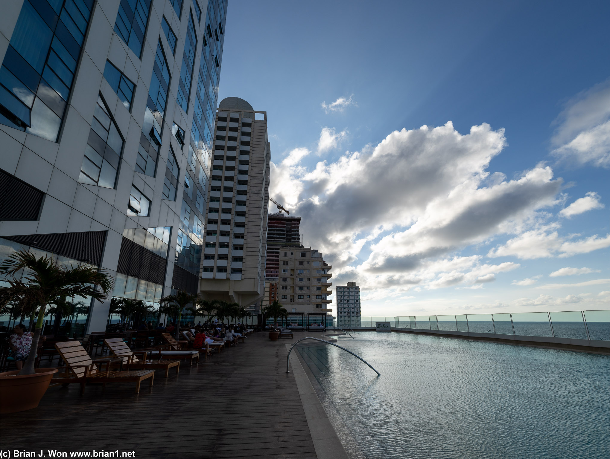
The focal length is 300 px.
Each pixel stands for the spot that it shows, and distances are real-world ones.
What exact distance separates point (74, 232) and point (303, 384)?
37.6 ft

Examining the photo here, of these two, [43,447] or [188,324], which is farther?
[188,324]

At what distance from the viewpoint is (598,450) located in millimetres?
5074

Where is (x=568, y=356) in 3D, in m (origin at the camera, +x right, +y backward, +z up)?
(13.92, -15.75, -6.71)

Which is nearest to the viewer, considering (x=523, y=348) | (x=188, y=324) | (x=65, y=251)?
(x=65, y=251)

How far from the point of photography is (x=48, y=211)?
1084 centimetres

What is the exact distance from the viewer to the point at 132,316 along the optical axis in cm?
1823

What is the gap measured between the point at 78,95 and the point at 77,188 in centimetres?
377

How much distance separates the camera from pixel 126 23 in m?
15.8

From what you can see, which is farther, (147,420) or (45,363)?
(45,363)

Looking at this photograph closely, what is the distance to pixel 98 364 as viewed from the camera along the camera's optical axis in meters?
8.12

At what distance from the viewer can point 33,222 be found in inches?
401

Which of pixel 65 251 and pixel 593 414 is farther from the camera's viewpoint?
pixel 65 251

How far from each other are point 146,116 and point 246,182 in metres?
38.8

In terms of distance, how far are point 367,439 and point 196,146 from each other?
29.5 metres

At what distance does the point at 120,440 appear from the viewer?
3.76 meters

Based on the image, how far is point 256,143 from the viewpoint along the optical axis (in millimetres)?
60469

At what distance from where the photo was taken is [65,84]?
11523 mm

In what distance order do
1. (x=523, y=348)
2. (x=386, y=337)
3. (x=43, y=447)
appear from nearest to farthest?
(x=43, y=447) < (x=523, y=348) < (x=386, y=337)

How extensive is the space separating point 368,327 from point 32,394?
48653 millimetres

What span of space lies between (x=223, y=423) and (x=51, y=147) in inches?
464

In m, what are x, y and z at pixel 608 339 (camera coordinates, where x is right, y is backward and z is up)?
(16.80, -16.50, -6.10)

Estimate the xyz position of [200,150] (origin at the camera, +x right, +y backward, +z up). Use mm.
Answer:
(-10905, -31141, 8265)
